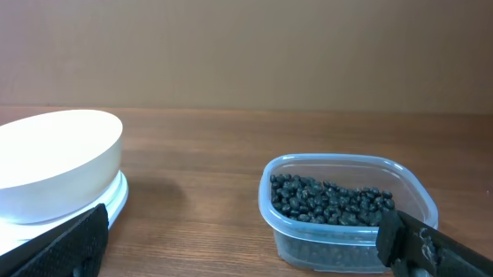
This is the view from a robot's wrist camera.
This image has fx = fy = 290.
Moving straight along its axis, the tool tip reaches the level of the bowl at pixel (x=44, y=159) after 24.6cm.
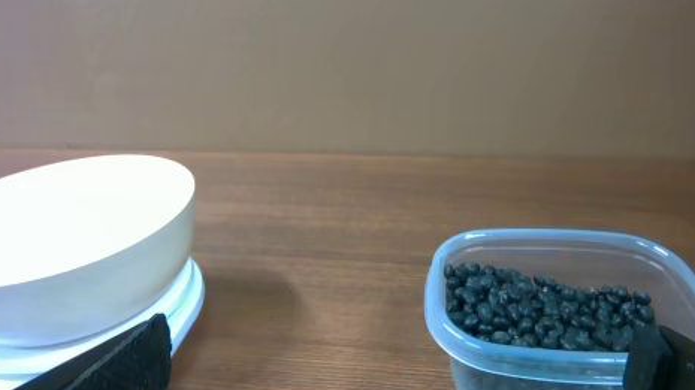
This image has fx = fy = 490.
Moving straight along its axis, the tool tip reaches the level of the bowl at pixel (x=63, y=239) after 24.6cm.
